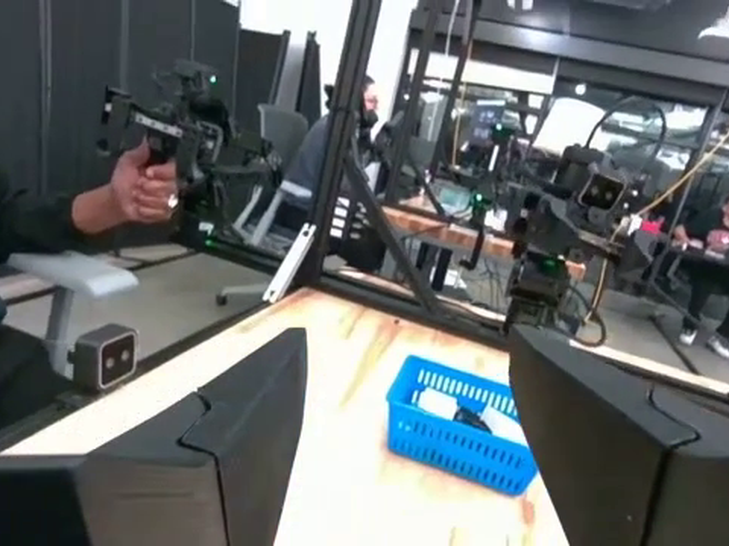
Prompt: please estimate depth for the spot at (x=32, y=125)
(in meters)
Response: 2.413 meters.

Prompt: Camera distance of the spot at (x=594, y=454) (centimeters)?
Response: 7.4 centimeters.

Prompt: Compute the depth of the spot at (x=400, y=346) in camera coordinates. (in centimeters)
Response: 69.2 centimeters.

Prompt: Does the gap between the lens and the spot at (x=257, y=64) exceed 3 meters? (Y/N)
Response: Y.

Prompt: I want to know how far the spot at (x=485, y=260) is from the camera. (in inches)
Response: 66.9 inches.

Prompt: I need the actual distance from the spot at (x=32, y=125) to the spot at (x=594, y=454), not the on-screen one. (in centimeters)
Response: 296.3 centimeters.

